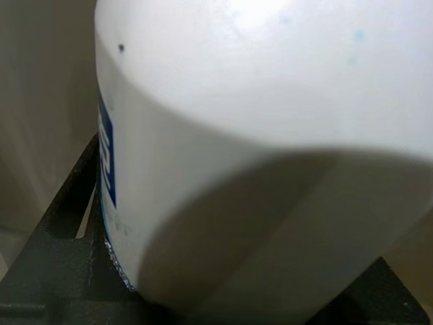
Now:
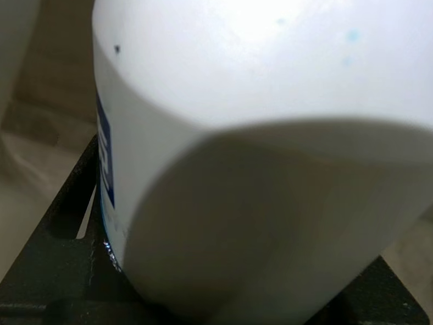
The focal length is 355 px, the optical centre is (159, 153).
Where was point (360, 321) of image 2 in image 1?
on the gripper
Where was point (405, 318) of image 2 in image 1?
on the gripper
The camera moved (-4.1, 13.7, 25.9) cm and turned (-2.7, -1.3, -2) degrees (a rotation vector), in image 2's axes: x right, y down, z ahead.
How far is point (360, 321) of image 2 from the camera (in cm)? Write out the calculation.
In image 1: it moves with the camera, so can't triangulate
Depth by eye ~ 6.8 cm
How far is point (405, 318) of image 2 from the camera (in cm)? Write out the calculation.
In image 1: it moves with the camera, so can't triangulate
Depth by eye ~ 7.0 cm
